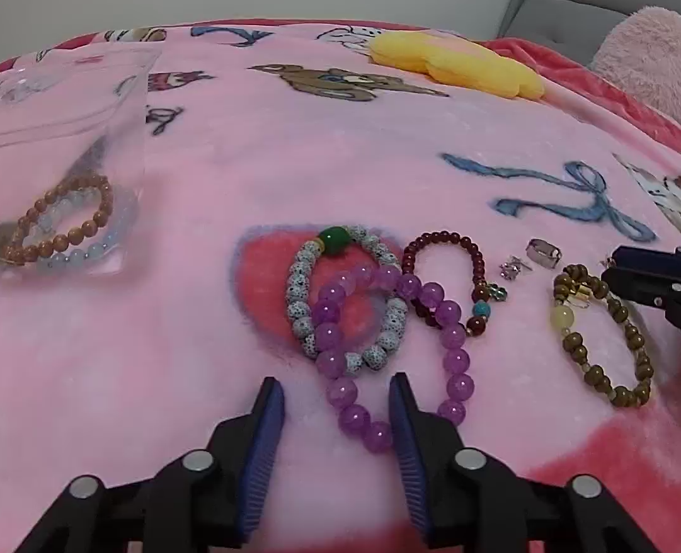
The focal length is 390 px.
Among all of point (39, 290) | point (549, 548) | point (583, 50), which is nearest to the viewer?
point (549, 548)

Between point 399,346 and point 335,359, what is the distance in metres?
0.03

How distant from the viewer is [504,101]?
47.0cm

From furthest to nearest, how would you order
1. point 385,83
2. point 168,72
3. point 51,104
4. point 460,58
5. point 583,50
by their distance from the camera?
point 583,50
point 460,58
point 385,83
point 168,72
point 51,104

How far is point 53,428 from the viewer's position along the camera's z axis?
0.09 m

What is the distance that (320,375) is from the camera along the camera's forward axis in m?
0.12

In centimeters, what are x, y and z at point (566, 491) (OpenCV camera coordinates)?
(4.9, 4.6, 6.3)

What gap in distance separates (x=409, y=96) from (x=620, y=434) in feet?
1.27

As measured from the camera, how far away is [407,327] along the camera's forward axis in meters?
0.14

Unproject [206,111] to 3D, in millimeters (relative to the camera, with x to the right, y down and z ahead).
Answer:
(-111, -138, 288)

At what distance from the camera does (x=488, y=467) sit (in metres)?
0.07

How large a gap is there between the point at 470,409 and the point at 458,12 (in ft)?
5.07

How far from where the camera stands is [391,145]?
0.28 meters

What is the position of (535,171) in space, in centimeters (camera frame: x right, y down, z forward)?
(16.9, -9.3, 29.8)

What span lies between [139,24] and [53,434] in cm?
133.7

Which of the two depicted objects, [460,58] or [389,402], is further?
[460,58]

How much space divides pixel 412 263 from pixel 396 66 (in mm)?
515

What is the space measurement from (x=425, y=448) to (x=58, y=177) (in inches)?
9.90

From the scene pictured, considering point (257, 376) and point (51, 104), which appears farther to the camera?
point (51, 104)

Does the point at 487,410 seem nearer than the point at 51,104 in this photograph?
Yes

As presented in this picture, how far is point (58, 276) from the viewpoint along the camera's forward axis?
13.6 centimetres

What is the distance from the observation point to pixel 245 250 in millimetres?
162

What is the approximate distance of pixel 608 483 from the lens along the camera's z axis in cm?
10.5
